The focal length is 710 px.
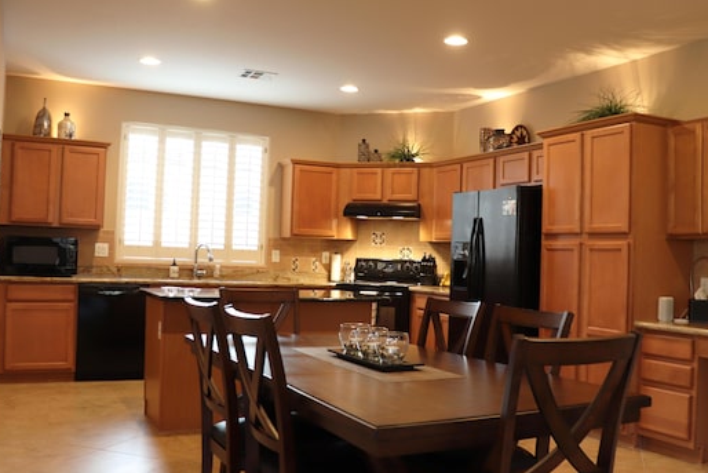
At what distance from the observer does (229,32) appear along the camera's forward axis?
5.26 m

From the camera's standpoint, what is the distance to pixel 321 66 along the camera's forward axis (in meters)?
6.12

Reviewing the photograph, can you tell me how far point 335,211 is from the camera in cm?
783

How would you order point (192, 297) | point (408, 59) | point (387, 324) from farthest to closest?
point (387, 324) → point (408, 59) → point (192, 297)

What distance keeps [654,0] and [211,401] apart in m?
3.45

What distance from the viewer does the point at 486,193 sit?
19.4 feet

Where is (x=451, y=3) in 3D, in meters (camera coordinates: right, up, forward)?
(0.61, 1.47, 4.47)

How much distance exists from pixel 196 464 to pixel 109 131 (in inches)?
168

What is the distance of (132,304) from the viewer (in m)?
6.49

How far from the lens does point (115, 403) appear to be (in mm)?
5510

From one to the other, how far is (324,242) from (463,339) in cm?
478

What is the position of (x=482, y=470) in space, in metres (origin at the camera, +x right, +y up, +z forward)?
(0.40, -0.73, 2.23)

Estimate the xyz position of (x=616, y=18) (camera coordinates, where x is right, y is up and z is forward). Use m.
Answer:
(1.71, 1.42, 4.59)

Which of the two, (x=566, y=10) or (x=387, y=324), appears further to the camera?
(x=387, y=324)

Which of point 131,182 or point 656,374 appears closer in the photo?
point 656,374

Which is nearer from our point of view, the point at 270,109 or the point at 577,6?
the point at 577,6

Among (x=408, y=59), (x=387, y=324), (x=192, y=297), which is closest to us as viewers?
(x=192, y=297)

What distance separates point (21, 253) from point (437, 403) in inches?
214

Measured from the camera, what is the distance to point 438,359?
119 inches

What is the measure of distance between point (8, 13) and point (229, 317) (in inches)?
148

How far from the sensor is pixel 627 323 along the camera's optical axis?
15.3ft

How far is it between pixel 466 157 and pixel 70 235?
393 cm

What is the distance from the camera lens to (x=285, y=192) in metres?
7.80
